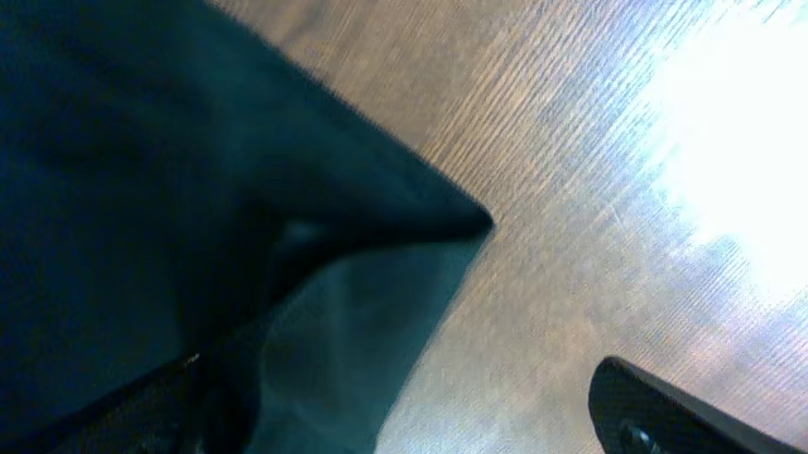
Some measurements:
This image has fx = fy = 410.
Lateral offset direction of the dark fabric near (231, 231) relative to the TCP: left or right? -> left
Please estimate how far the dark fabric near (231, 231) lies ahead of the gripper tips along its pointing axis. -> 115 millimetres
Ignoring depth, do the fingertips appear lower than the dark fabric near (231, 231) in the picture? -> yes
